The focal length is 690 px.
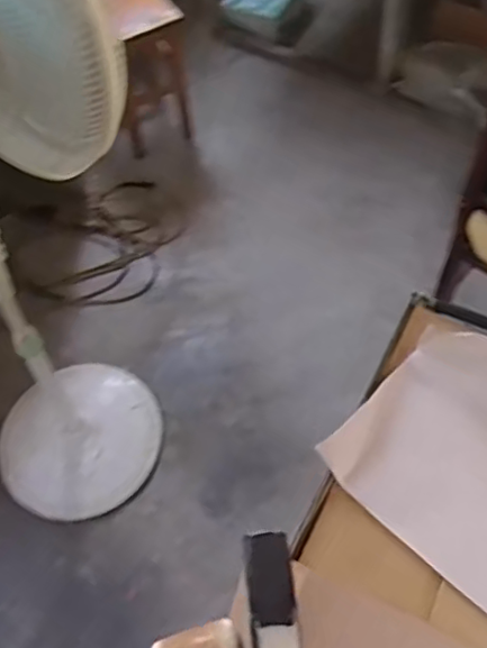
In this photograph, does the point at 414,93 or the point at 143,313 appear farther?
the point at 414,93

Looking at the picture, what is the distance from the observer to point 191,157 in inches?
83.20

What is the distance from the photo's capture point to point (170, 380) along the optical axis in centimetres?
170.7

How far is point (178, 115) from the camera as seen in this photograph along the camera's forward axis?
2122 millimetres

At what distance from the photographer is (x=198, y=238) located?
6.560ft

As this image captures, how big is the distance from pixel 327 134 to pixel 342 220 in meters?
0.286

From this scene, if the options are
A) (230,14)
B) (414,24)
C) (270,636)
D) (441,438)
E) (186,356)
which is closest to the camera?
(270,636)

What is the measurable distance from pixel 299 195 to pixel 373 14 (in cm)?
80.5

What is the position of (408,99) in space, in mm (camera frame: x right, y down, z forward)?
(503, -692, 2130)

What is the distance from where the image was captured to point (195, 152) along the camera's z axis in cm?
211.2

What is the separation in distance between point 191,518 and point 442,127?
1.375 metres

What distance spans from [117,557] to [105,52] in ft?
3.764

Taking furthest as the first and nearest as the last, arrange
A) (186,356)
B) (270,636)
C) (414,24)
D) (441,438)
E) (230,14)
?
(230,14), (414,24), (186,356), (441,438), (270,636)

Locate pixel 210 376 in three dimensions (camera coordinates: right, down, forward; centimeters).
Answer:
(-8.7, 13.5, 178.2)

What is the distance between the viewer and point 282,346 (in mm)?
1903

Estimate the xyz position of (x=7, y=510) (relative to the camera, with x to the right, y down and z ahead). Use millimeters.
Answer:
(-529, 416, 1518)

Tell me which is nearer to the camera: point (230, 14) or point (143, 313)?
point (143, 313)

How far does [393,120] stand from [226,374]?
3.171 ft

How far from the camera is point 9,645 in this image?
55.37 inches

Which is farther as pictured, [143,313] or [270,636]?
[143,313]

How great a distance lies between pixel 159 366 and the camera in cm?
167.5

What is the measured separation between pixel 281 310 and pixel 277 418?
42.9cm

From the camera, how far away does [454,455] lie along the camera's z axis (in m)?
0.717
